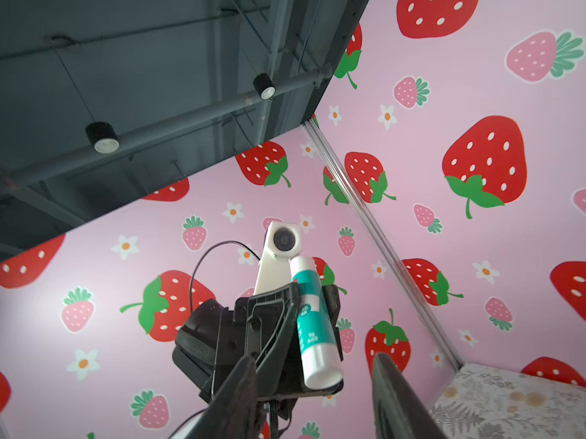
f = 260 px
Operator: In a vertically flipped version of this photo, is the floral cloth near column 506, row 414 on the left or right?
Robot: Right
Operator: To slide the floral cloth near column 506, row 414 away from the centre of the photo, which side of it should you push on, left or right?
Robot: Left
